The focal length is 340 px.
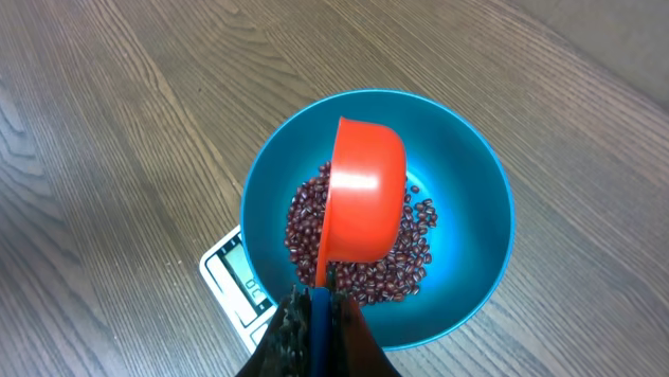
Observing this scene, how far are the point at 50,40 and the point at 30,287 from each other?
1.041 ft

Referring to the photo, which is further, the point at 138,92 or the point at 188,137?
the point at 138,92

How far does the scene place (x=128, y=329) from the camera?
0.970 ft

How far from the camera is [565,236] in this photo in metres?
0.296

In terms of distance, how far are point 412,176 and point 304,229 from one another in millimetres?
97

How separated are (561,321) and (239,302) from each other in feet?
0.847

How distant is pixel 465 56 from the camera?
372 millimetres

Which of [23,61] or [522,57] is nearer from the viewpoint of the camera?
[522,57]

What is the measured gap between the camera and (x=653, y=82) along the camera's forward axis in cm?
33.0

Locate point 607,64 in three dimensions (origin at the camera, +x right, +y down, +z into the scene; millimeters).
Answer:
(280, -128, 353)

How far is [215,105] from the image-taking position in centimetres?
37.4

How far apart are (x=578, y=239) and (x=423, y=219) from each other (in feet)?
0.471

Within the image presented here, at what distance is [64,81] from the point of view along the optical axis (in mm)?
406

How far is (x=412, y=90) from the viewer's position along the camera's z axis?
361 millimetres

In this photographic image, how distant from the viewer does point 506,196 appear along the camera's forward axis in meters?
0.206

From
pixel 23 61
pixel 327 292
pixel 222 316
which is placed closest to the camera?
pixel 327 292

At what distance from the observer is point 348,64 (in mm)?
381

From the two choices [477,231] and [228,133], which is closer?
[477,231]

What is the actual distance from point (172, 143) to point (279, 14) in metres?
0.204

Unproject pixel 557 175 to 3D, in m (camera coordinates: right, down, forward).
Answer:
(0.205, -0.012, 0.316)

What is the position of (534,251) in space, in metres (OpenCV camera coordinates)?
(0.170, 0.054, 0.293)

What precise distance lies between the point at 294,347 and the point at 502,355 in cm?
26.5

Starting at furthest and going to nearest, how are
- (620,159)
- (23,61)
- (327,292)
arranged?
1. (23,61)
2. (620,159)
3. (327,292)
